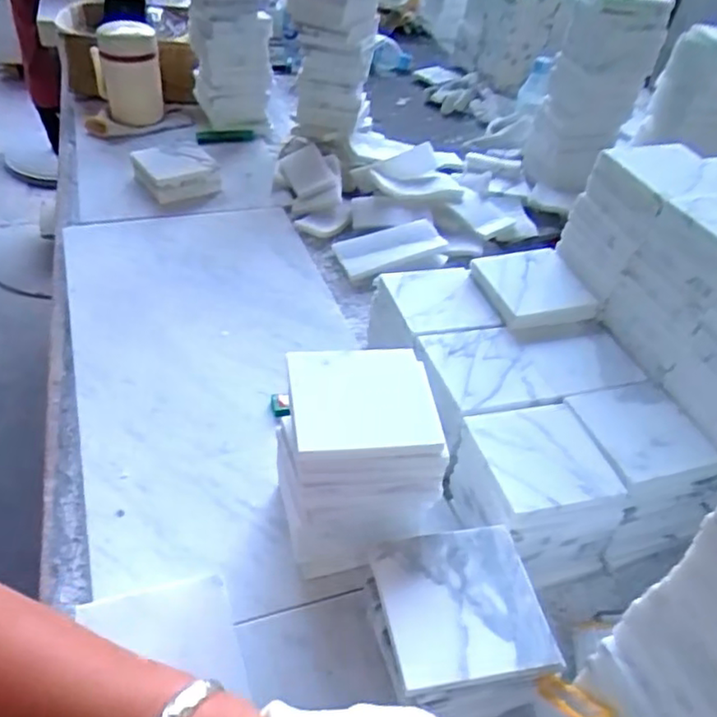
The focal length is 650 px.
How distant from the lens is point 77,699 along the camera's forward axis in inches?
10.69

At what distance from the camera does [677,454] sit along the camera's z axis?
54.2 centimetres

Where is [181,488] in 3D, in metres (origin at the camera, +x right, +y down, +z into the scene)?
(-0.160, 0.117, 0.590)

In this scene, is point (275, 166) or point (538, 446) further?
point (275, 166)

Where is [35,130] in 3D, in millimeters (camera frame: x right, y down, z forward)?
(-1166, -824, 2360)

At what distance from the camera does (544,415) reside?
1.859 ft

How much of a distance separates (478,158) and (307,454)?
748 mm

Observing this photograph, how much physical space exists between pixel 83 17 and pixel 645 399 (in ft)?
3.923

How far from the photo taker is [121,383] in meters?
0.672

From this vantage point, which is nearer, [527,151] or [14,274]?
[527,151]

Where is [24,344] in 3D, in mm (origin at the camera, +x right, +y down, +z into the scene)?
(-922, -40, 1801)

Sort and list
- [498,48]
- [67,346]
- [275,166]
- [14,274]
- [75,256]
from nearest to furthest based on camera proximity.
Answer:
[67,346] → [75,256] → [275,166] → [498,48] → [14,274]

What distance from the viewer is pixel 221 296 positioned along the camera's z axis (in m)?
0.788

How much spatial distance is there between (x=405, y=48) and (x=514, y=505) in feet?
3.542

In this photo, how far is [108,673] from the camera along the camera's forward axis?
0.281 metres

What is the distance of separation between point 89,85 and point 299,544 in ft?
3.093

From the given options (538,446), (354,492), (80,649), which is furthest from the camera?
(538,446)

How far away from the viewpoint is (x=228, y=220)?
0.935 metres

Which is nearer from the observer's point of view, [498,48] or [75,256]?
[75,256]

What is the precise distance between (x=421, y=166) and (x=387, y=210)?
0.439 feet

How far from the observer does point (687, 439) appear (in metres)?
0.559

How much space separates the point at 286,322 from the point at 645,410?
398 mm

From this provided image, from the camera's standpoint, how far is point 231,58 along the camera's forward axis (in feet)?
3.291
